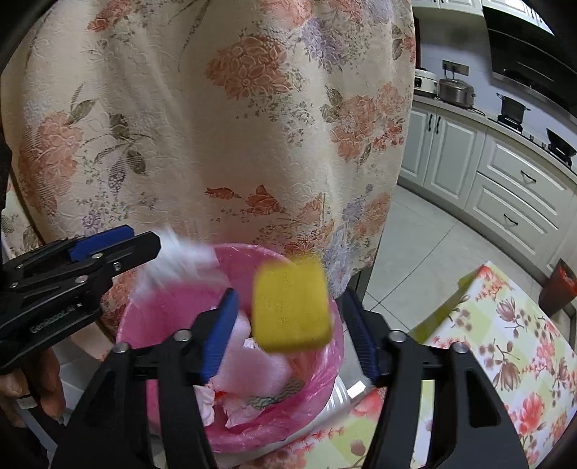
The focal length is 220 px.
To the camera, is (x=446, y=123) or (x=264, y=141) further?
(x=446, y=123)

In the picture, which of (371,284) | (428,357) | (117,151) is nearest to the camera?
(428,357)

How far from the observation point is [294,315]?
0.109 m

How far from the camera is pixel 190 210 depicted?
0.252m

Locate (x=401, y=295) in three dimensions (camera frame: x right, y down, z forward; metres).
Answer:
(0.532, 0.270, 0.942)

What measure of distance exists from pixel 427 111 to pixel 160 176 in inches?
64.54

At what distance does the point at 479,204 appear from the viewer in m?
1.088

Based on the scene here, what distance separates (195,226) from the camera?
26.6cm

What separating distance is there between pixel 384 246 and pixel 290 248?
1026 mm

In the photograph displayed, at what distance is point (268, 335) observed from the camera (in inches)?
4.17

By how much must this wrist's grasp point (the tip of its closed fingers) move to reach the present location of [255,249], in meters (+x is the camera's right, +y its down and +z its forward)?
(-0.043, -0.023, 0.140)

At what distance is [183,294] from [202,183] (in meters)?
0.162

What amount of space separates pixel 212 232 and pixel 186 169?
0.315 ft

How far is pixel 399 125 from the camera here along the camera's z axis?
356 mm

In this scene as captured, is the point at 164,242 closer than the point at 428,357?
No

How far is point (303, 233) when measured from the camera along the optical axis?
0.304 metres

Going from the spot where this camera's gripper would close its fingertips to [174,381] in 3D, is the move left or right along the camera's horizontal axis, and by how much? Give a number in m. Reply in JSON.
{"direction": "left", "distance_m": 0.036}

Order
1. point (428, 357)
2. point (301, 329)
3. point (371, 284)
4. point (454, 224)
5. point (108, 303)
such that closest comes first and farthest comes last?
point (428, 357)
point (301, 329)
point (108, 303)
point (371, 284)
point (454, 224)

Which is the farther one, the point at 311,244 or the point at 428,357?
the point at 311,244

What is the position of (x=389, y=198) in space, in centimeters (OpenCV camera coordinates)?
(22.5, -9.0, 46.3)

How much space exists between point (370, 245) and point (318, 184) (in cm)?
30.8

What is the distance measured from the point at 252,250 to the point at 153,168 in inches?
6.04

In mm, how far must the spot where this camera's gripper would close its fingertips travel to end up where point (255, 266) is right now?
160

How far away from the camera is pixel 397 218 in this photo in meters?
1.370

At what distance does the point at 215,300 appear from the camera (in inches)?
13.18

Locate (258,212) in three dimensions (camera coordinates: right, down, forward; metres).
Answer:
(-0.039, -0.032, 0.273)

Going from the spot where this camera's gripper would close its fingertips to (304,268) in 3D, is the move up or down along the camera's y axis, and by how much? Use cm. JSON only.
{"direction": "up", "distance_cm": 1.9}
